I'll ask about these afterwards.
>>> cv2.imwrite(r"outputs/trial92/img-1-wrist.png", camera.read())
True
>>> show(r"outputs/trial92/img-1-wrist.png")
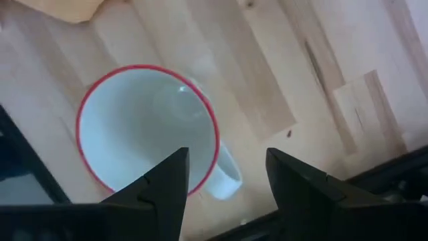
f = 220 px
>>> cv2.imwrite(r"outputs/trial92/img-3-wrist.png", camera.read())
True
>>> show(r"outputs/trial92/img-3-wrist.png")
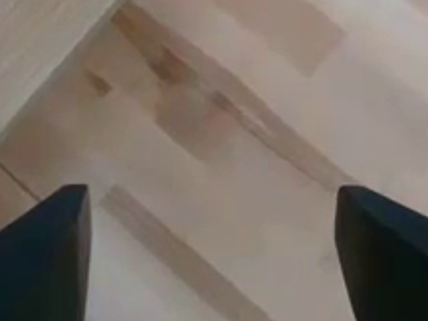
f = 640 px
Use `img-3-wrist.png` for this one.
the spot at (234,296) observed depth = 0.414 m.
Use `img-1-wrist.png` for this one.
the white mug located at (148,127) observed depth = 0.206 m.
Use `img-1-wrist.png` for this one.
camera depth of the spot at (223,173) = 0.237 m.
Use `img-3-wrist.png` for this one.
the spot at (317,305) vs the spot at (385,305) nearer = The spot at (385,305).
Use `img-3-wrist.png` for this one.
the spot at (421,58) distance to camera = 0.438 m.
